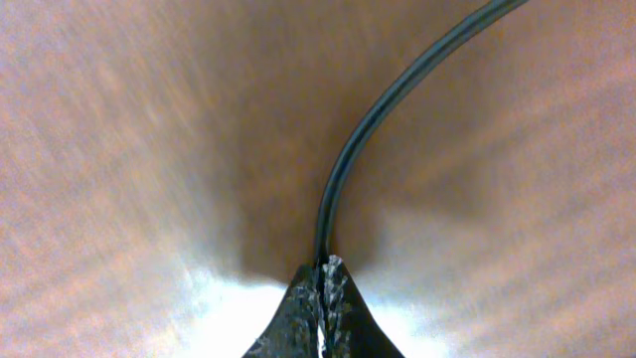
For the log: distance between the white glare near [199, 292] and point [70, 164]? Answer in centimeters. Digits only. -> 5.7
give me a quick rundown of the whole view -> A thin black cable curves from the top right down to the dark gripper tips at the bottom. It's over a shiny brown surface with blurry grain and a bright glare near the gripper. Nothing else is in view.
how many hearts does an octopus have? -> An octopus has three hearts.
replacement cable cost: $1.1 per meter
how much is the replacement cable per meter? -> It costs $1.1 per meter.
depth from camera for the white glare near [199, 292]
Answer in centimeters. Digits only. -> 10.6
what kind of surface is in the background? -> shiny brown, wood-look surface
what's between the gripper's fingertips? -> A thin black cable is between the dark fingertips.
